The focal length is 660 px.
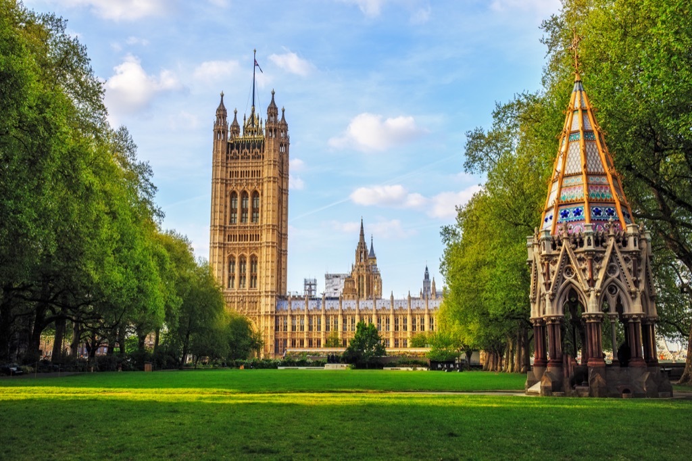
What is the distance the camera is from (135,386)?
74.8 feet

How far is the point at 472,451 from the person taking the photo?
9102mm

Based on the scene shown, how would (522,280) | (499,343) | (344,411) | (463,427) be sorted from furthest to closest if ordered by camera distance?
1. (499,343)
2. (522,280)
3. (344,411)
4. (463,427)

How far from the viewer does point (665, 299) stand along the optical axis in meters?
38.2

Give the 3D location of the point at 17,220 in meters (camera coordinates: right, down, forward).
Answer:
(-10.85, -0.35, 21.77)

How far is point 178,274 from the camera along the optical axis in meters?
61.1

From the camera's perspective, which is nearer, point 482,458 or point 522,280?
point 482,458

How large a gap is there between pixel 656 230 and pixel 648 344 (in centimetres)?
846

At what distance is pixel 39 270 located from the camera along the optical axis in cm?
2948

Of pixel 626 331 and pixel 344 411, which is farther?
pixel 626 331

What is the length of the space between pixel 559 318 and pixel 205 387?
12.1m

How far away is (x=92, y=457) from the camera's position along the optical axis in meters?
8.47

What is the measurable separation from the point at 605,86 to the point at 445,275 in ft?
100

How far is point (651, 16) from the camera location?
2281 centimetres

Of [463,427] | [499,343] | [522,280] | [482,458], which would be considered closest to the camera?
[482,458]

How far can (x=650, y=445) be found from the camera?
9.65 m

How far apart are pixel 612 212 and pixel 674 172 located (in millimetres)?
7969

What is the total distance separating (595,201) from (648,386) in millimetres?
5758

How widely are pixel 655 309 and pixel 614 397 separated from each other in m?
3.23

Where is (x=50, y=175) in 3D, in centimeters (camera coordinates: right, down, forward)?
(-1070, -199, 2383)

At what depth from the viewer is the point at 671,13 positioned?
1991 centimetres

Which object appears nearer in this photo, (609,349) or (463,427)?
(463,427)

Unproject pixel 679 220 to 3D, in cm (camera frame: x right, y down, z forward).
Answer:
(1377, -43, 2719)
